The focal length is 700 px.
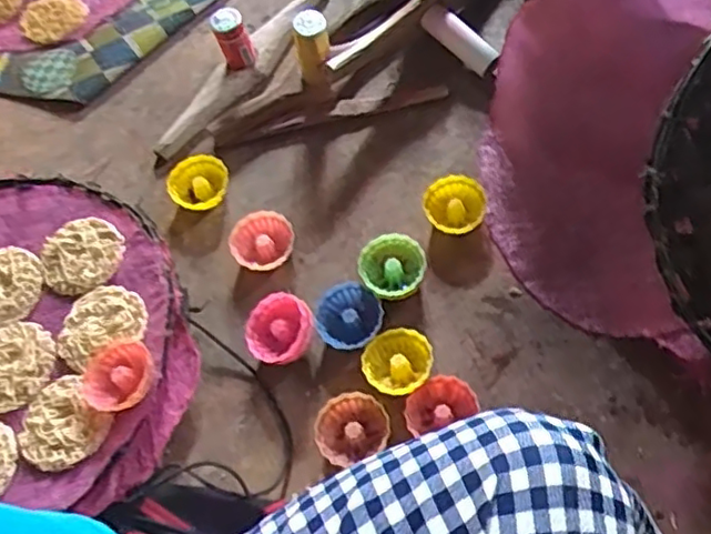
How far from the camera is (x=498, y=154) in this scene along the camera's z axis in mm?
722

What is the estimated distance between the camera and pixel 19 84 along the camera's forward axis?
84.6cm

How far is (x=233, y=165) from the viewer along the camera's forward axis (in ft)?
2.571

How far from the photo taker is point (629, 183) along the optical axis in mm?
645

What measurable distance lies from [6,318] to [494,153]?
19.64 inches

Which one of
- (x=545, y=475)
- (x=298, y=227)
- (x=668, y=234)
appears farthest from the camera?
(x=298, y=227)

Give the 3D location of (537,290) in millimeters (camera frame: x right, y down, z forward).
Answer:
(175, 23, 657)

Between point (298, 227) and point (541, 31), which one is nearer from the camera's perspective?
point (541, 31)

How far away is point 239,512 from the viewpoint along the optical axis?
23.31 inches

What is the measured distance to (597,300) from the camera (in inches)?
25.03

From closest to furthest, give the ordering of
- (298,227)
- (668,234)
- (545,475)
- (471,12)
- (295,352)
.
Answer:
1. (545,475)
2. (668,234)
3. (295,352)
4. (298,227)
5. (471,12)

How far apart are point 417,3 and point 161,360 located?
461mm

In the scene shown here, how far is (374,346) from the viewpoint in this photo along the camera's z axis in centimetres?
63.4

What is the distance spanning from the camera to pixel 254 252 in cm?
71.1

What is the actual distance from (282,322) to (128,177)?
27.0 centimetres

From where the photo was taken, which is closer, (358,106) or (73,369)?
(73,369)

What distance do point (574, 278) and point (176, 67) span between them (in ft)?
1.696

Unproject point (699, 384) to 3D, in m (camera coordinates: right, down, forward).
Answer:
(0.293, 0.101, 0.570)

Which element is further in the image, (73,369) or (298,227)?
(298,227)

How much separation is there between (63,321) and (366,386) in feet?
0.931

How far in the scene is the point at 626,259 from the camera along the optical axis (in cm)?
63.4

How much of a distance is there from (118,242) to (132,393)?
16.6 centimetres

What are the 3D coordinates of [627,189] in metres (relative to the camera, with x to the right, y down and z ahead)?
(0.261, -0.075, 0.646)
